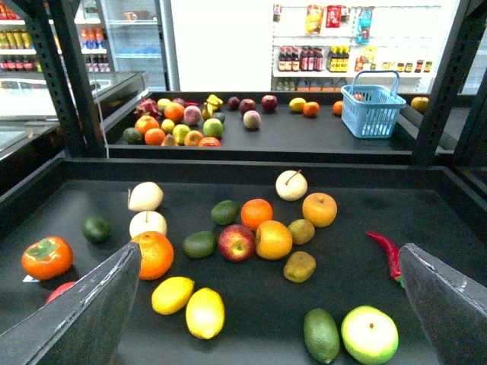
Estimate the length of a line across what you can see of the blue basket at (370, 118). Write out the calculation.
True span ≈ 27.7 cm
Opposite edges: (343, 104), (405, 104)
Apparent span = 405 − 343 = 62 px
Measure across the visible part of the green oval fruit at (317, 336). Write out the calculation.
True span ≈ 5.5 cm
Opposite edges: (304, 338), (338, 333)
Apparent span = √((338 − 304)² + (338 − 333)²) = 34 px
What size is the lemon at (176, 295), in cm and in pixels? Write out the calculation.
True span ≈ 7.0 cm
Opposite edges: (152, 295), (191, 295)
Apparent span = 191 − 152 = 39 px
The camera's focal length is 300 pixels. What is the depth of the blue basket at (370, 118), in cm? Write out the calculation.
Distance from the camera = focal length × true span / apparent span = 300 × 27.7 / 62 = 134.0 cm
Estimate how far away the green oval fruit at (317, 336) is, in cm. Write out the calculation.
Distance from the camera = focal length × true span / apparent span = 300 × 5.5 / 34 = 48.5 cm
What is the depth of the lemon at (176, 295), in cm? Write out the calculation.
Distance from the camera = focal length × true span / apparent span = 300 × 7.0 / 39 = 53.8 cm
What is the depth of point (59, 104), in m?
0.884
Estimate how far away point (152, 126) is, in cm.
131.4
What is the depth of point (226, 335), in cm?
52.5
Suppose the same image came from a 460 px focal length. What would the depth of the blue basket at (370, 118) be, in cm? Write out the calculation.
Distance from the camera = focal length × true span / apparent span = 460 × 27.7 / 62 = 205.5 cm
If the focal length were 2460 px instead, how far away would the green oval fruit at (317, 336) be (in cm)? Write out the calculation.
Distance from the camera = focal length × true span / apparent span = 2460 × 5.5 / 34 = 397.9 cm
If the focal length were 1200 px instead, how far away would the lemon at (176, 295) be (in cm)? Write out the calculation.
Distance from the camera = focal length × true span / apparent span = 1200 × 7.0 / 39 = 215.4 cm
